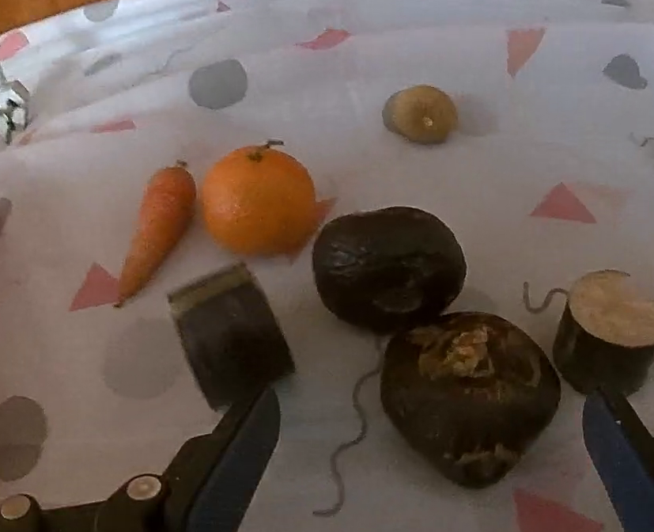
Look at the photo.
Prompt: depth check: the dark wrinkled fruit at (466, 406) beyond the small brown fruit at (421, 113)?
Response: No

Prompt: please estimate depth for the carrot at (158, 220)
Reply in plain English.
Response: The distance from the camera to the carrot at (158, 220) is 17.4cm.

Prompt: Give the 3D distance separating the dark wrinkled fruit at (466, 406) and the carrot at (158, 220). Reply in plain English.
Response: As the crow flies, the dark wrinkled fruit at (466, 406) to the carrot at (158, 220) is 12.7cm.

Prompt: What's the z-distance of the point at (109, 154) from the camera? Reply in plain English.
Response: The picture puts the point at (109, 154) at a depth of 21.2cm.

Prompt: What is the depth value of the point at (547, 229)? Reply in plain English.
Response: Seen from the camera, the point at (547, 229) lies at a depth of 16.9cm.

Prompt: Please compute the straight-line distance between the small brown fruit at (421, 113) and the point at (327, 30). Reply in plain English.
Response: The distance of the small brown fruit at (421, 113) from the point at (327, 30) is about 12.5cm.

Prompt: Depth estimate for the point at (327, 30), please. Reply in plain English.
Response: The scene depth at the point at (327, 30) is 28.3cm.

